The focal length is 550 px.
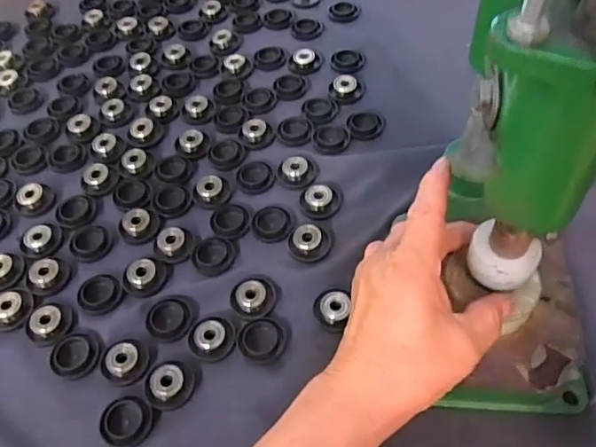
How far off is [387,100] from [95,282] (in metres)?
0.303

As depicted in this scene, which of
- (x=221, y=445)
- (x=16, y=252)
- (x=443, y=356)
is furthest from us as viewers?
(x=16, y=252)

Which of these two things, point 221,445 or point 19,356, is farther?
point 19,356

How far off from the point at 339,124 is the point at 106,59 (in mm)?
263

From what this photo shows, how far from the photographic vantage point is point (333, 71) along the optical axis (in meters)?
0.543

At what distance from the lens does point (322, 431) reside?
10.59 inches

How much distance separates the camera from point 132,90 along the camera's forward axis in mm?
542

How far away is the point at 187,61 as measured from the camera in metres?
0.569

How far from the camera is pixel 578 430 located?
0.332 m

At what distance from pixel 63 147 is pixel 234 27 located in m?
0.225

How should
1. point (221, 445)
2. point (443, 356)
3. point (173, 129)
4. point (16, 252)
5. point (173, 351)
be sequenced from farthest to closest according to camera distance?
point (173, 129) > point (16, 252) > point (173, 351) > point (221, 445) > point (443, 356)

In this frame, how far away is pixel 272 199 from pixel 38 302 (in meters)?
0.195

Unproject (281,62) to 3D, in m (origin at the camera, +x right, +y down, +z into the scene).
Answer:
(-0.017, -0.163, 0.555)

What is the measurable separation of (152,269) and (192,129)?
149 mm

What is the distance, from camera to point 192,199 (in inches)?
18.02

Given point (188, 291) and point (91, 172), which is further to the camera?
point (91, 172)

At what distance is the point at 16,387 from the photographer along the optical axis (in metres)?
0.375

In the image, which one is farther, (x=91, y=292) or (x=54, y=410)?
(x=91, y=292)

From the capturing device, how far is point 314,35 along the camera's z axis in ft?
1.904

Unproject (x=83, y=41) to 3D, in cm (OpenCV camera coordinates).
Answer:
(-23.3, -19.8, 59.4)

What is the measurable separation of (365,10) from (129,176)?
32.3 centimetres

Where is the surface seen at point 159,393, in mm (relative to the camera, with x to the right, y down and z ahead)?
(-91, 111, 358)

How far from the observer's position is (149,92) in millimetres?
543
